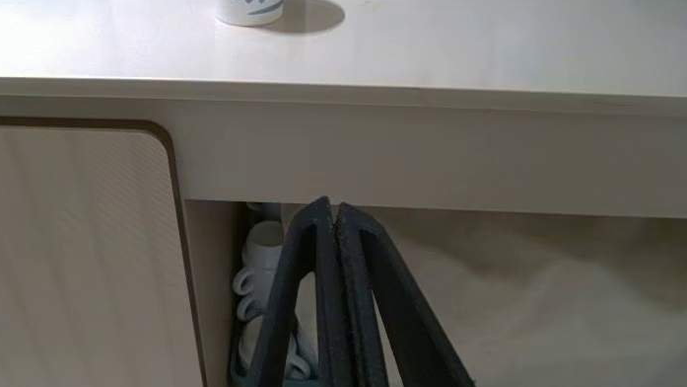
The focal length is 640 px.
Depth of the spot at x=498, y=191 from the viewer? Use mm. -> 490 mm
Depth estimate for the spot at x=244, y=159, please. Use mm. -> 471 mm
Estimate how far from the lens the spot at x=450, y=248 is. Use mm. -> 757 mm
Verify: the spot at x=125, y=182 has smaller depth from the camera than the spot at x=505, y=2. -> Yep
